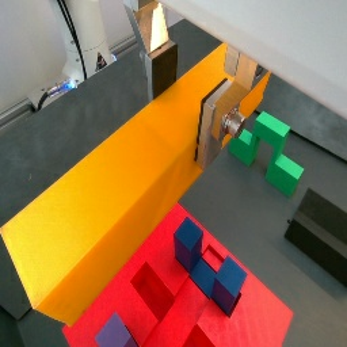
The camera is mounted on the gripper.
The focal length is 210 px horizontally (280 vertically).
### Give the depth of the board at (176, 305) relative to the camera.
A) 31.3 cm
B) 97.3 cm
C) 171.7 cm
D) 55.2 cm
A)

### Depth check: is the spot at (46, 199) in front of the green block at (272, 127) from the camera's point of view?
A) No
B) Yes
B)

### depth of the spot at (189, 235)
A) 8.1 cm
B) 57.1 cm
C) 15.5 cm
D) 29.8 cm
D)

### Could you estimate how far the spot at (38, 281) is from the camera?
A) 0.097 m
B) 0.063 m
A)

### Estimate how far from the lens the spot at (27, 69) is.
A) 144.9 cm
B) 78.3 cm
B)

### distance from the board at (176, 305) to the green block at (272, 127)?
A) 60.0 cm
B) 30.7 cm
B)

